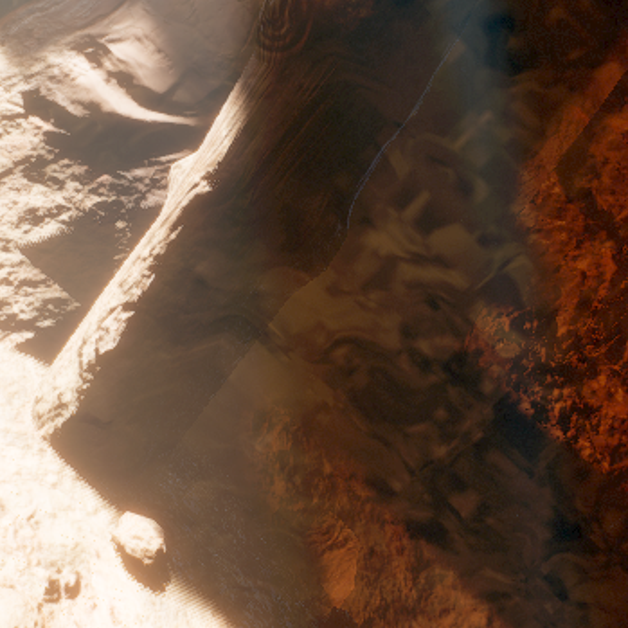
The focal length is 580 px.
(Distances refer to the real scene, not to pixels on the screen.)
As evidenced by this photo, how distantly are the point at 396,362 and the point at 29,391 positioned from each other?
103 cm

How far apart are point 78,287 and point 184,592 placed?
0.92 metres

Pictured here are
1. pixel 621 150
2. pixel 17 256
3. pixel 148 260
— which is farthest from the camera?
pixel 17 256

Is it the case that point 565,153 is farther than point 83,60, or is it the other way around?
point 83,60

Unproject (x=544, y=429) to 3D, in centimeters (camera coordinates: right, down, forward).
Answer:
(61, 29, 163)

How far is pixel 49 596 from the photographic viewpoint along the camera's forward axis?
1.18m

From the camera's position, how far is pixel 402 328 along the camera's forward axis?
1.73 m

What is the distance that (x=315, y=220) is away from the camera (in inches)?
54.3

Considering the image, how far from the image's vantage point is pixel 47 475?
4.61ft

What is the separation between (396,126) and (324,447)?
0.99 meters

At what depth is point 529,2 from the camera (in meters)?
1.51

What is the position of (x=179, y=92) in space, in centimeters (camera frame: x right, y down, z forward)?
(-44, -73, 178)

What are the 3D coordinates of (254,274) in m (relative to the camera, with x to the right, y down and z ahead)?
(-0.15, -0.11, 1.43)

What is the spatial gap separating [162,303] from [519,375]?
981 mm

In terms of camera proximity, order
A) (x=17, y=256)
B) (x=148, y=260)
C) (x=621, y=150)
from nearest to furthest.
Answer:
(x=148, y=260)
(x=621, y=150)
(x=17, y=256)

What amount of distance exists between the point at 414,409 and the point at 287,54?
1.04 m

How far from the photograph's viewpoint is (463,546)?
67.3 inches

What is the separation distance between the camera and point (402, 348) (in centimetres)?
172

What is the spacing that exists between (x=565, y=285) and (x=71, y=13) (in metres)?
1.87

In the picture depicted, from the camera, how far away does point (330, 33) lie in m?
1.21

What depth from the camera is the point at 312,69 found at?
1.26 meters

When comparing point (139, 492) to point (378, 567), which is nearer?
point (139, 492)

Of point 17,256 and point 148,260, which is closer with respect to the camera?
point 148,260
